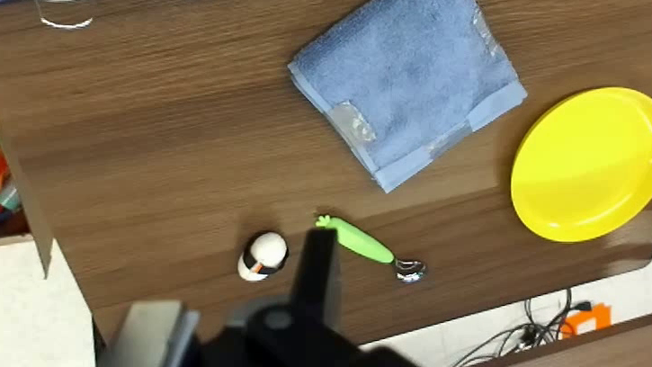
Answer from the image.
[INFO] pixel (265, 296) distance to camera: 718mm
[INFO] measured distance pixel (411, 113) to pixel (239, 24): 176mm
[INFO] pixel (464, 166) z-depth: 671mm
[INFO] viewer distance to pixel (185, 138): 617mm
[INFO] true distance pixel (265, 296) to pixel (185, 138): 200mm
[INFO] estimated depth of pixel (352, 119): 615mm
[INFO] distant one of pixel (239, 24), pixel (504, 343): pixel (504, 343)
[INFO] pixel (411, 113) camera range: 623mm
